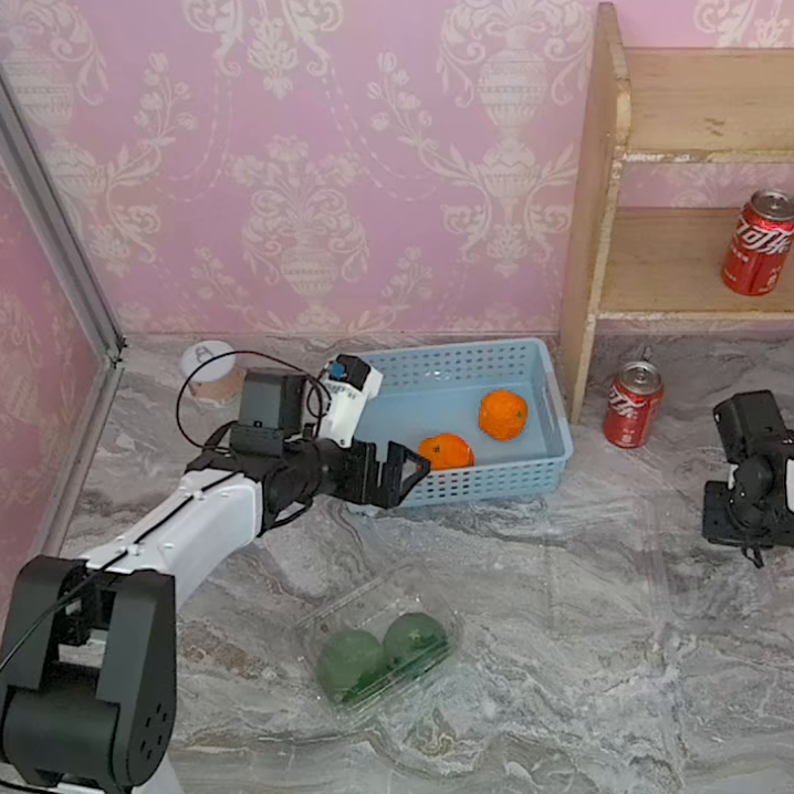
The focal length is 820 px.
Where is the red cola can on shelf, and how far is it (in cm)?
(754, 265), 95.0 cm
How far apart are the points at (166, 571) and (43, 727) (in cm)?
11.0
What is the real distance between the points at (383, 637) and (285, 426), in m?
0.271
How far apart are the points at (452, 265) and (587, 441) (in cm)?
31.3
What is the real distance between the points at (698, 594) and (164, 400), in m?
0.764
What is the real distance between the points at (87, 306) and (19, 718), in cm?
83.0
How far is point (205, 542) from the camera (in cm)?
59.1
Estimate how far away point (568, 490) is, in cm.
106.0
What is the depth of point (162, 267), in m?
1.166
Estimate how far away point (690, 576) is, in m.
0.986
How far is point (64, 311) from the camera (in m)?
1.153
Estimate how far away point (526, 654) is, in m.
0.921
